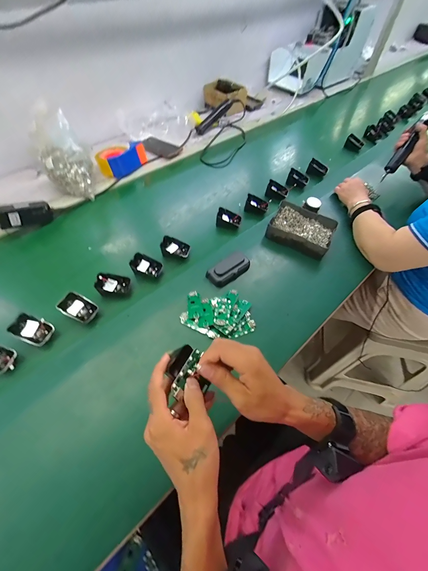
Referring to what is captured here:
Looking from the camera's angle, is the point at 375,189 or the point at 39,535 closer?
the point at 39,535

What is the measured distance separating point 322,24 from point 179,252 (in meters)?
1.486

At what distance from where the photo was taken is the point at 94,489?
376 millimetres

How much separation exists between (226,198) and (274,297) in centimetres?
35.6

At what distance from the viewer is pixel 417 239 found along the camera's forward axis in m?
0.541

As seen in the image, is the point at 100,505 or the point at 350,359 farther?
the point at 350,359

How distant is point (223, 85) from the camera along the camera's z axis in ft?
3.687

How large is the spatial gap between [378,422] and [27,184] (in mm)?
1085

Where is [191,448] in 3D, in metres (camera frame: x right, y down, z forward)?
(-0.023, 0.168, 0.255)

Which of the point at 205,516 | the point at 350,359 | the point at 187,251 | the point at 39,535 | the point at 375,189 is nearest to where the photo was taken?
the point at 205,516

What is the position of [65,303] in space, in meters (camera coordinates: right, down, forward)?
(-0.296, 0.035, 0.494)

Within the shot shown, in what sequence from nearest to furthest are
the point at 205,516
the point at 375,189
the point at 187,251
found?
the point at 205,516
the point at 187,251
the point at 375,189

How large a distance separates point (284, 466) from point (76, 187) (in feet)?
2.797

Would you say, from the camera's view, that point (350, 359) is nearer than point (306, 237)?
No

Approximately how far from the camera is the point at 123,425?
1.377ft

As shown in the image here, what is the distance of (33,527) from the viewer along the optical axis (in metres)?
0.334

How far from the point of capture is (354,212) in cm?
68.9

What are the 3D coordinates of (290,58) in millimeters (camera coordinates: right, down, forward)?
(366, -1090, 1187)

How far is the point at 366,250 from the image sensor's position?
640mm

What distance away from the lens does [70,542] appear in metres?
0.338

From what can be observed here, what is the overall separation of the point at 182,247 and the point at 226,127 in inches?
28.75

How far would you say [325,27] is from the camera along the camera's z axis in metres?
1.208

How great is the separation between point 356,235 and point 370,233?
3.7cm
